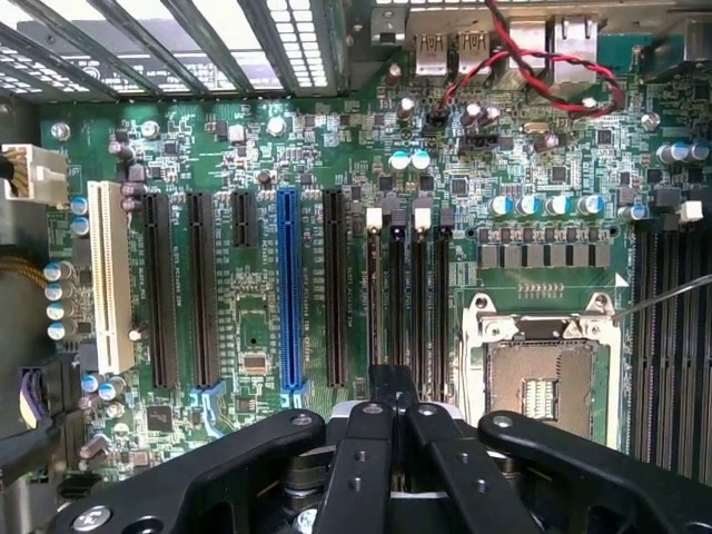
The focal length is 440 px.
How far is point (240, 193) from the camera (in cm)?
19.3
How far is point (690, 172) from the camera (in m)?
0.200
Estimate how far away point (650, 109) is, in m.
0.198
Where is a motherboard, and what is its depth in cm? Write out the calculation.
Location: (263, 249)
Edges: (55, 276), (635, 241)
Size in the image = sqrt((635 - 55)**2 + (276 - 241)**2) = 581 px
Physical size ~ 26.7 cm
Distance = focal length * physical size / size in the image = 440 * 26.7 / 581 = 20.2 cm
